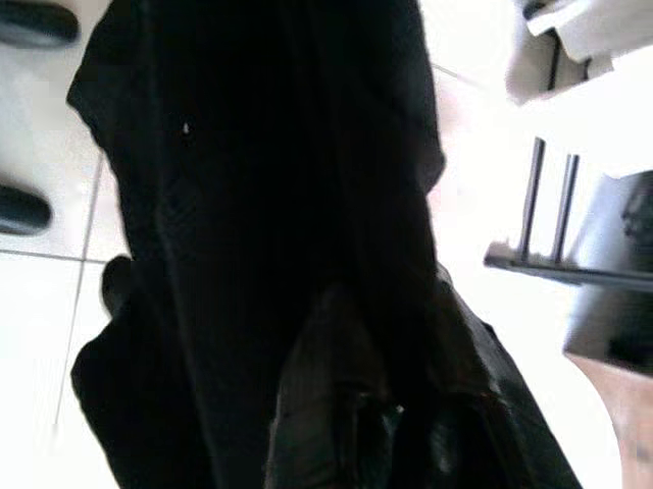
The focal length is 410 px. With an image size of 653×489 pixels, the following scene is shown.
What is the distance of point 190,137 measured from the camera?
0.092 meters

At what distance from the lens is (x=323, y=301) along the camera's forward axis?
0.245ft

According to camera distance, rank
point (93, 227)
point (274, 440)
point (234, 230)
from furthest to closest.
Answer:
point (93, 227) → point (234, 230) → point (274, 440)

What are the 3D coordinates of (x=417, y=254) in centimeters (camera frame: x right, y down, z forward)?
(1.6, 0.2, 7.1)

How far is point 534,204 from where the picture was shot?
942 mm

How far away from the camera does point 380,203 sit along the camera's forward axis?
7.3 cm

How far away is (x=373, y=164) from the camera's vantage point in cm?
7.5

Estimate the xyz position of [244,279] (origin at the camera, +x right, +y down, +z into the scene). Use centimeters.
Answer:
(-1.8, 0.8, 8.9)

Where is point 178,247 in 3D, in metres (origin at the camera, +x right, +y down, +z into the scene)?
(-0.033, 0.001, 0.091)

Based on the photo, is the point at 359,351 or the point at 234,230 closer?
the point at 359,351

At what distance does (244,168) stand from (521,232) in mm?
963

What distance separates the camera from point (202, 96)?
0.094 m

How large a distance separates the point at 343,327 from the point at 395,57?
0.170ft

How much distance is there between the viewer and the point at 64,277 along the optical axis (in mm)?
636

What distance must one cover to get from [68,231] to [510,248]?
88.5 cm

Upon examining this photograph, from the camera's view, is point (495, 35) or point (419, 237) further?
point (495, 35)

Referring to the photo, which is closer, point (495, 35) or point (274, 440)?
point (274, 440)

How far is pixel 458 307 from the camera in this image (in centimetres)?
6.9

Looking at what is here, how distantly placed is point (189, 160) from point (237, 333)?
0.134ft

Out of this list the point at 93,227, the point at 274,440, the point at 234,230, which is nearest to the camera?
the point at 274,440

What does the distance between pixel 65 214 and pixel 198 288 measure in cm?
67.9

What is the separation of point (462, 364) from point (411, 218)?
0.085 ft

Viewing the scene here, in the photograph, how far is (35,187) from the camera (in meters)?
0.622
